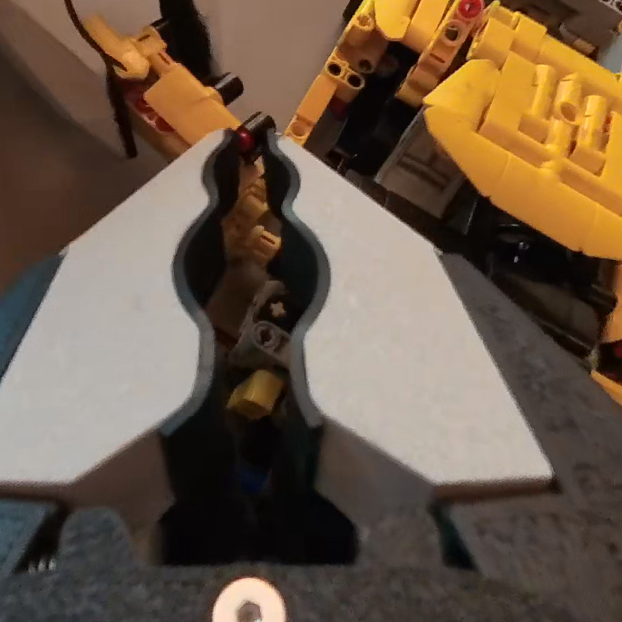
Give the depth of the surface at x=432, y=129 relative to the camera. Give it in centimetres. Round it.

Approx. 14 cm

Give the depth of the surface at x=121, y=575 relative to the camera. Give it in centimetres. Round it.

Approx. 6 cm

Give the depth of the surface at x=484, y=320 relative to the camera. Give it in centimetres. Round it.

Approx. 9 cm

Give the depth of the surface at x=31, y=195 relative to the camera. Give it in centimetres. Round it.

Approx. 17 cm

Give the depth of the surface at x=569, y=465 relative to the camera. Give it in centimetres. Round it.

Approx. 7 cm

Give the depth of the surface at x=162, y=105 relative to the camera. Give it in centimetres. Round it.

Approx. 15 cm

